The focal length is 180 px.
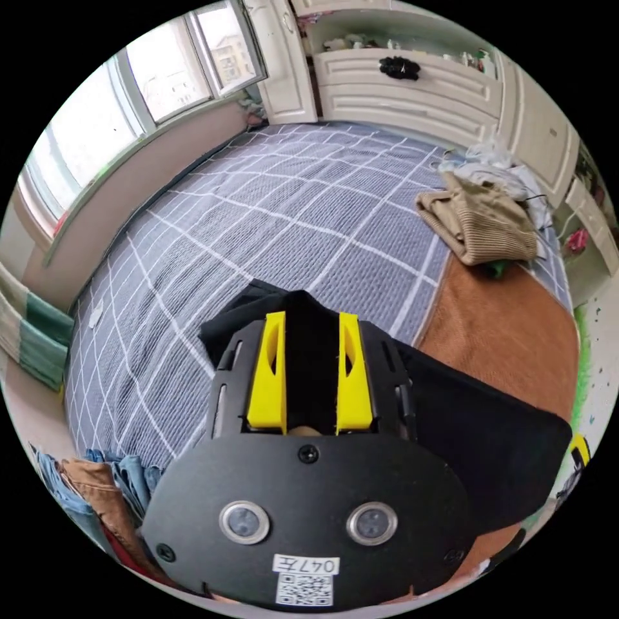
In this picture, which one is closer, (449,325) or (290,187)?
(449,325)

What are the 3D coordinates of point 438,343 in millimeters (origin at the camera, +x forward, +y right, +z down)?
(596, 477, 105)

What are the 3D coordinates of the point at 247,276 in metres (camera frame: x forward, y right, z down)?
(0.821, -0.313, -0.184)

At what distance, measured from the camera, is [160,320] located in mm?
792

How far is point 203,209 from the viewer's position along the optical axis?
1161 mm

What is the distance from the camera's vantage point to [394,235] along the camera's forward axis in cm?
79.8

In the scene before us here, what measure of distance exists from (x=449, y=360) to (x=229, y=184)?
197.5cm

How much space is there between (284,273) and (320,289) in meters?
0.19

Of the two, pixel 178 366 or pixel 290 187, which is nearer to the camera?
pixel 178 366

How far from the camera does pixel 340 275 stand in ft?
2.47

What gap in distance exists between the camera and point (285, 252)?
2.767 feet

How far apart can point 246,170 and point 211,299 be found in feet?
4.61

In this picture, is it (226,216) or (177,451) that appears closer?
(177,451)

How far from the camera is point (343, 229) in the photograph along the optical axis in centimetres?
85.1

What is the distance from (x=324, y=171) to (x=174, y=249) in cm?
122.4

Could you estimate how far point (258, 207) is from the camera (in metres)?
1.03

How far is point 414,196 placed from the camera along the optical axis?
860mm

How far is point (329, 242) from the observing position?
83.0cm

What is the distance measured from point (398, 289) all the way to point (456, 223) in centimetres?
43.4

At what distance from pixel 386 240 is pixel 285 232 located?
0.52 m

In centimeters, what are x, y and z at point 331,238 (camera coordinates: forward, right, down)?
(83.8, 8.7, -37.6)
